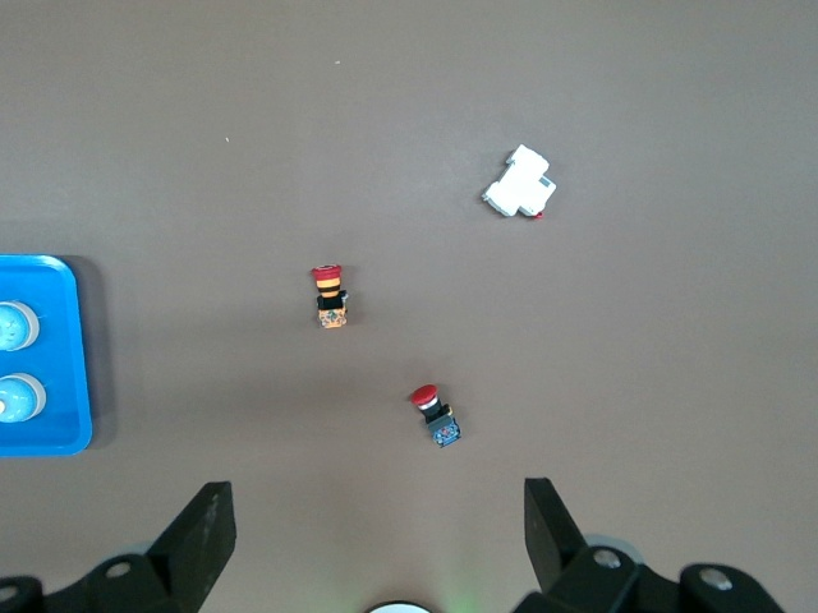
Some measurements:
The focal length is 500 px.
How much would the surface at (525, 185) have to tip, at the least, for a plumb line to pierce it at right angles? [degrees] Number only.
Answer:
1
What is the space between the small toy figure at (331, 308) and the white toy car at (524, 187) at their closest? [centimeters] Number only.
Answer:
19.5
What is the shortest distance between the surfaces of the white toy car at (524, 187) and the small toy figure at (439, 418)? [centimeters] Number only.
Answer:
23.7
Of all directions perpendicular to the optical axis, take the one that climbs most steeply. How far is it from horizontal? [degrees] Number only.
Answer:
9
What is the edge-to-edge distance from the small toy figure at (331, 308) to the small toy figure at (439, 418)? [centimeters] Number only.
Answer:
13.1
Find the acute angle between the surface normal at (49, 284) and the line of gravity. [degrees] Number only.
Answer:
2
